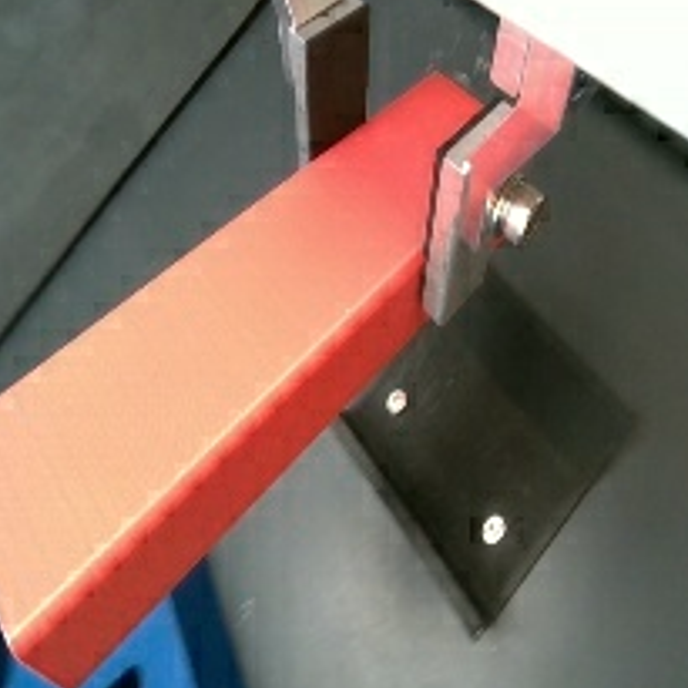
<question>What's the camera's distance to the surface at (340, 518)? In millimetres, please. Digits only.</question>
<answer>315</answer>
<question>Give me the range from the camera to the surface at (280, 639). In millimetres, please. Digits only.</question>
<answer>309</answer>
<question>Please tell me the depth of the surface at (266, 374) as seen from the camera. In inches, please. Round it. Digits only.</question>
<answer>5</answer>
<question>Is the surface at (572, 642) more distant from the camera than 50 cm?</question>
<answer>no</answer>
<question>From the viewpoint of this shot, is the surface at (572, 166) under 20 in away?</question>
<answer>yes</answer>
